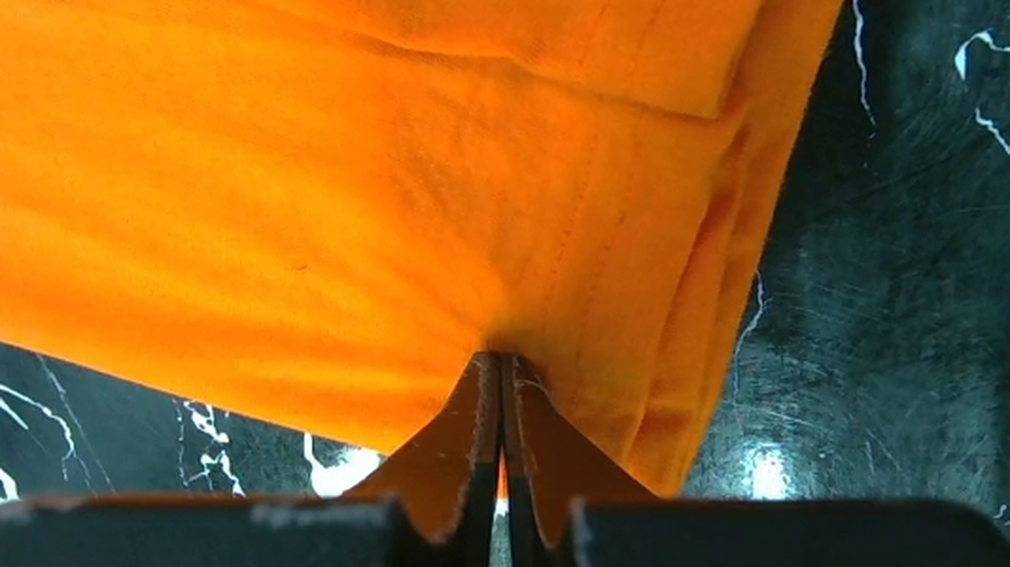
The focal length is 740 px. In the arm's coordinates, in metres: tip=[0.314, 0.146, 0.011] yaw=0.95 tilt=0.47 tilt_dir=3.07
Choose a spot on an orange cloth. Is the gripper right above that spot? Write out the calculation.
Orange cloth: at (369, 97)
Going straight down, the gripper lands at: (504, 363)
Error right in the image ≈ -0.023 m
Error up in the image ≈ 0.054 m
Image right, in the arm's axes = (cos(yaw), sin(yaw)) = (cos(0.95), sin(0.95)) = (0.582, 0.813)
Image up, in the arm's axes = (-sin(yaw), cos(yaw)) = (-0.813, 0.582)
Move = error right * image right + error up * image up = -0.023 * (0.582, 0.813) + 0.054 * (-0.813, 0.582) = (-0.057, 0.013) m
New position = tip + move = (0.314, 0.146) + (-0.057, 0.013) = (0.257, 0.159) m
Distance to move = sqrt((-0.057)^2 + 0.013^2) = 0.058 m
Lined up (within 0.02 m)? 0.058 >= 0.02, so no
